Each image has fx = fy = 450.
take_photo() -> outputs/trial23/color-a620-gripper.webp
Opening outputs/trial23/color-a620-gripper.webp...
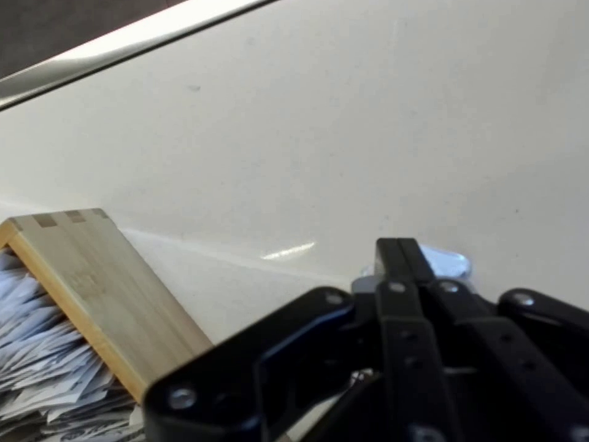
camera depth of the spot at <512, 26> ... 20.0 cm
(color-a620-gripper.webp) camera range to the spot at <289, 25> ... 22.1 cm
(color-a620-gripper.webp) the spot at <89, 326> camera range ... 18.9 cm
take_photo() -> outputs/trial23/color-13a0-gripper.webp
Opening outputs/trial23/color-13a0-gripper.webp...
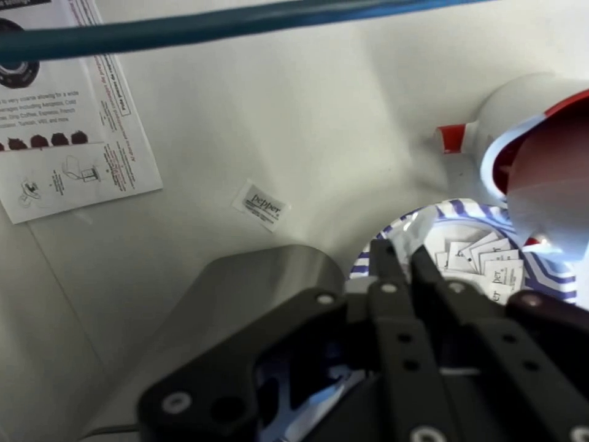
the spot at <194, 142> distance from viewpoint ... 32.2 cm
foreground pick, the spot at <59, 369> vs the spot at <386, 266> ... the spot at <386, 266>
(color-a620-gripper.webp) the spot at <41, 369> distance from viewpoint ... 18.2 cm
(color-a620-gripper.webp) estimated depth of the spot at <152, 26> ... 23.5 cm
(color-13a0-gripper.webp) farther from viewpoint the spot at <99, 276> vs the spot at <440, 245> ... the spot at <99, 276>
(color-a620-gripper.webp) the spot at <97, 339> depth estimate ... 18.9 cm
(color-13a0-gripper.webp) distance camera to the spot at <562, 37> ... 25.4 cm
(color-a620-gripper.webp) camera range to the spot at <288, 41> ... 22.2 cm
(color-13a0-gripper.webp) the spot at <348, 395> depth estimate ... 8.9 cm
